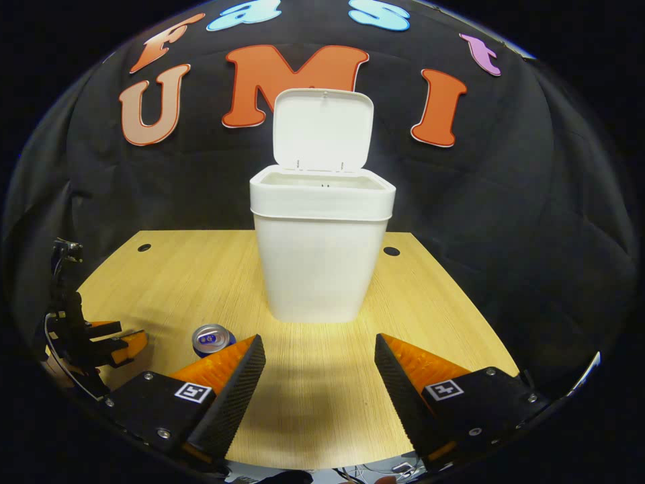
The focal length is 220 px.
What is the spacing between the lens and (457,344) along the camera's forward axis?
0.31m

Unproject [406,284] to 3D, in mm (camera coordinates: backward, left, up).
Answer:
(-492, -208, -118)

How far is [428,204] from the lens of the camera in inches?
25.39

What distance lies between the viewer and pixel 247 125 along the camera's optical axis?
43.8 centimetres

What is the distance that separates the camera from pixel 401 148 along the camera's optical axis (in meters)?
0.52

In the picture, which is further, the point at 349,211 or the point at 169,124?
the point at 169,124

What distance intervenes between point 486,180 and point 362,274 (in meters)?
0.60

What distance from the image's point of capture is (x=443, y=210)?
660mm

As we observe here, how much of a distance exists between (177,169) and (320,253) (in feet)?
1.73

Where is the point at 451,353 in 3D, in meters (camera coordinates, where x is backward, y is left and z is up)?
(-0.295, -0.242, -0.232)

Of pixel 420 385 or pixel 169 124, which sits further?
pixel 169 124

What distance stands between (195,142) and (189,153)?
0.04 m

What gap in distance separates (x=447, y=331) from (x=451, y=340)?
28 millimetres

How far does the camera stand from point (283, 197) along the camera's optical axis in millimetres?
246

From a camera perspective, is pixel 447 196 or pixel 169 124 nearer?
pixel 169 124

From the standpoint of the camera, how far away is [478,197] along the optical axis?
57.5cm

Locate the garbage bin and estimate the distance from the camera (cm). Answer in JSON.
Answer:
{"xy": [320, 262], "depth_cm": 29.9}

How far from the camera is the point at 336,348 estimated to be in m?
0.32
